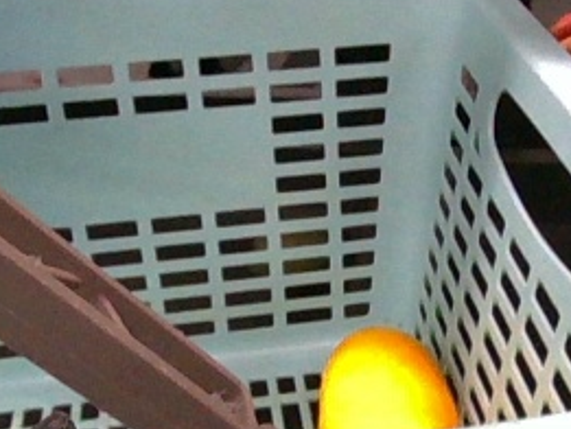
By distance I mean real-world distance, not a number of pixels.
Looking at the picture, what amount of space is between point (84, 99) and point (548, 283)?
216 millimetres

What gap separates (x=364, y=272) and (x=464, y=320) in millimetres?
82

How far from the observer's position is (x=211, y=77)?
0.388m

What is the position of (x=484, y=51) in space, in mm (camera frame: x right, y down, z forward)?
(79, -64, 342)

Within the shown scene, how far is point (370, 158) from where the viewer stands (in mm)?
415

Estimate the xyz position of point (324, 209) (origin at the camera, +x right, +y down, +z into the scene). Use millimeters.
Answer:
(20, -2, 430)

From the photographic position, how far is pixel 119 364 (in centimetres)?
14.7

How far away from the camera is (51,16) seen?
1.219ft

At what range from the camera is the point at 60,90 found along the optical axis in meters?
0.384

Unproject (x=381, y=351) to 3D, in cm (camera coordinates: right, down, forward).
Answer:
(4.2, 5.9, 37.1)

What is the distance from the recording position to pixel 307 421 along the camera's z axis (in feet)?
1.346

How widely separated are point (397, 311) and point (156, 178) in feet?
0.469

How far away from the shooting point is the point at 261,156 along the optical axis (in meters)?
0.409

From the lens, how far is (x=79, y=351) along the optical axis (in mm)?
145

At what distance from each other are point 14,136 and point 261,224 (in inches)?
4.69

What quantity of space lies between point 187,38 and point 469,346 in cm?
18.0

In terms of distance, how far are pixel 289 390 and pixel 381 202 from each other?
4.07 inches

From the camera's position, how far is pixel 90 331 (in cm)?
14.5
